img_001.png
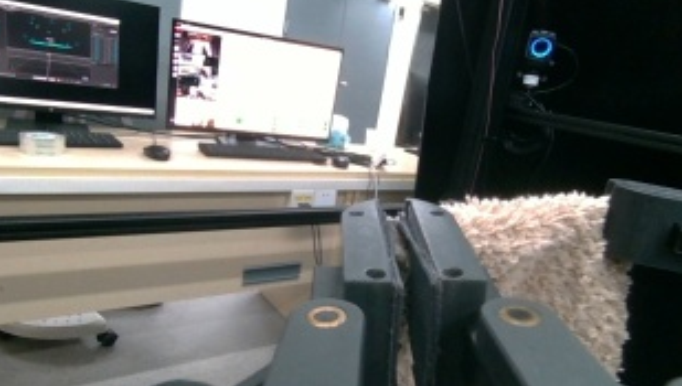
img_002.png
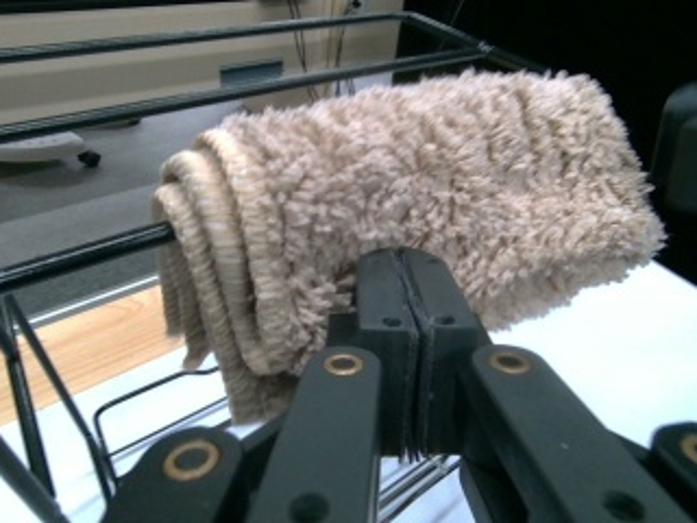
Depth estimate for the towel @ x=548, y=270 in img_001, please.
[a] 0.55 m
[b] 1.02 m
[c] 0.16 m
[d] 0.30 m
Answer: c
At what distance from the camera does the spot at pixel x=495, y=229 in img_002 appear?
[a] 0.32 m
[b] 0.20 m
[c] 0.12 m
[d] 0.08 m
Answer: c
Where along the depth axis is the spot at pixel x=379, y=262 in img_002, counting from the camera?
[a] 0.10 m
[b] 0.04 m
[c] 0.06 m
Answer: a
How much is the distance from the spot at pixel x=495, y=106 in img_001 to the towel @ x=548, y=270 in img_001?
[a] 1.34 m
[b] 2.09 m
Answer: a
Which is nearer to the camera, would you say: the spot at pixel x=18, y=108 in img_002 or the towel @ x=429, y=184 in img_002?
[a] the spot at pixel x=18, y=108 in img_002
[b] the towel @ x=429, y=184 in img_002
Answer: b
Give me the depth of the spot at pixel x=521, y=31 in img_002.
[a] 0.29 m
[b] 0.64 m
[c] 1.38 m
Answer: c
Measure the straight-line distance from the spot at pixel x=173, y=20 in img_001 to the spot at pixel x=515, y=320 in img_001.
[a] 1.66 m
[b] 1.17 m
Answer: a
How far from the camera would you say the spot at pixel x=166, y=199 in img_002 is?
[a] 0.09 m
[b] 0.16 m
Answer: a
